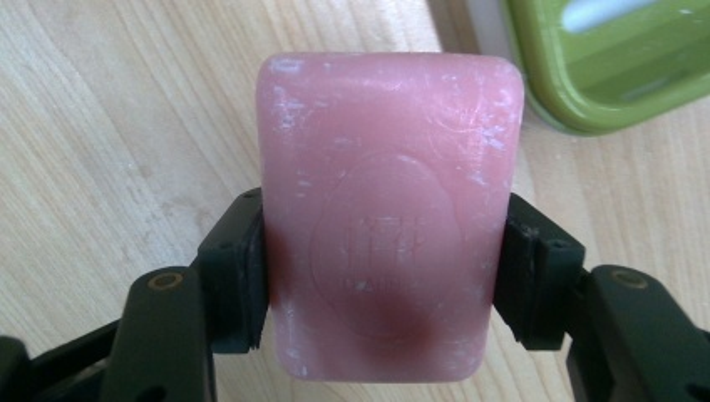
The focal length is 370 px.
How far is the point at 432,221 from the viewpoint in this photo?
0.204 feet

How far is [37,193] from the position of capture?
12.2cm

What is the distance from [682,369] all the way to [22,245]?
0.177 meters

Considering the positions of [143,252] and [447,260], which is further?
[143,252]

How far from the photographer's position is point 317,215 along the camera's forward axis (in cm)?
6.4

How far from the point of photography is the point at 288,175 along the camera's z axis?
0.062 m

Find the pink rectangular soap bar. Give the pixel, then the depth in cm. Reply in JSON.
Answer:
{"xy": [387, 208], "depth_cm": 6.2}

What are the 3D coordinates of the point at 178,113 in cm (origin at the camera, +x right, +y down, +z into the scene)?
(-5.7, -2.8, 11.7)

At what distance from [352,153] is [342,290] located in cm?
2.6

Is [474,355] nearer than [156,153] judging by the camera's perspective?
Yes

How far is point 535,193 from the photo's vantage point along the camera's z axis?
127mm

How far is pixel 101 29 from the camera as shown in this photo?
0.360 feet

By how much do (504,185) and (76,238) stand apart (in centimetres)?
14.0

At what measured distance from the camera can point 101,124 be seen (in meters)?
0.117

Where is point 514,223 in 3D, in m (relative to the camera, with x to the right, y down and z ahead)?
(0.032, 0.005, 0.073)

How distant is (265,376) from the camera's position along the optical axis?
0.457 ft

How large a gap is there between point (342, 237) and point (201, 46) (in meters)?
0.085

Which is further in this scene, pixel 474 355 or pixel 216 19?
pixel 216 19
